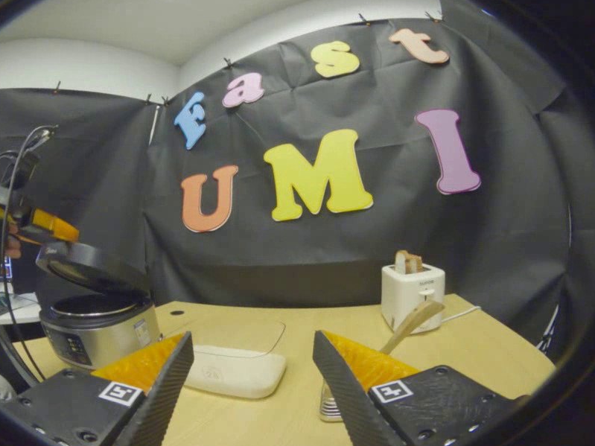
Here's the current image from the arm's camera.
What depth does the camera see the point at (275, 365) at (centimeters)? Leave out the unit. 35.4
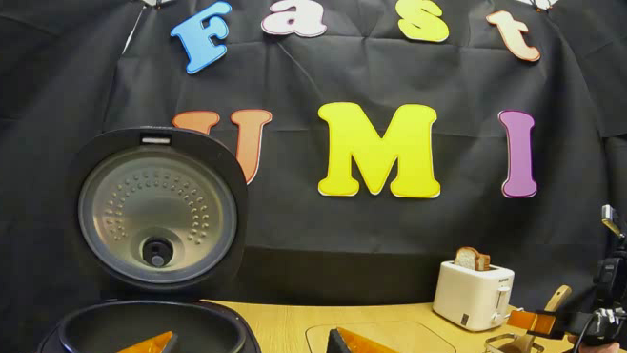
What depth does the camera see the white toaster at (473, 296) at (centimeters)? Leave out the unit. 54.5
